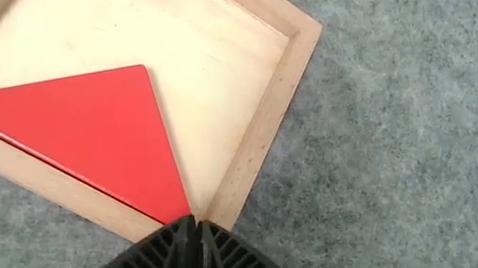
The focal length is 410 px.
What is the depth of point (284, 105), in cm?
17.6
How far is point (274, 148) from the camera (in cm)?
17.6
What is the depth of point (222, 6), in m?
0.180
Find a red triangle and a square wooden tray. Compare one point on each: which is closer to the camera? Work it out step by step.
Red triangle: pixel (93, 124), depth ≈ 14.6 cm
Square wooden tray: pixel (224, 47), depth ≈ 17.7 cm
Depths: 14.6 < 17.7
Closer to the camera: red triangle
